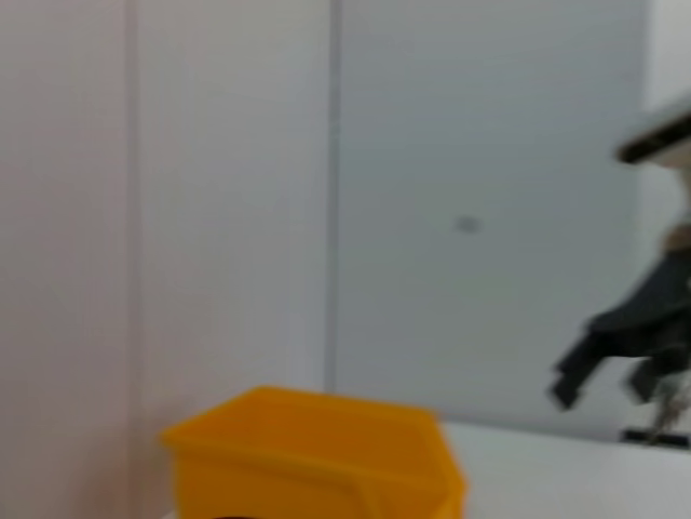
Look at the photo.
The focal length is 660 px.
Input: I'm trying to figure out how much farther back the spot at (341, 269) is than the spot at (69, 195). Any idea? Use cm. A rough figure will do. Tell me briefly.
Output: I'd say 41cm.
Input: Estimate, in the real 3D scene, the distance from the spot at (240, 16) to the spot at (482, 249). Use cm. A rough figure will do. Tell me briefly.
Output: Approximately 42cm.
Input: What depth would a depth sensor at the camera report for the spot at (51, 58)? Use cm. A rough figure will do. Tell me briefly.
Output: That's 51cm.
Input: Which is nearer to the camera, would you say: the spot at (107, 32) or the spot at (240, 16)? Tell me briefly.
Output: The spot at (107, 32) is in front.
Input: Work out which of the spot at (482, 249) and the spot at (84, 58) is closer to the camera. Tell me briefly.
Output: The spot at (84, 58) is closer to the camera.
Input: distance from the spot at (84, 58) to the spot at (51, 58)? Use cm. A rough figure will do. Tell me briefly.
Output: Close to 3cm.
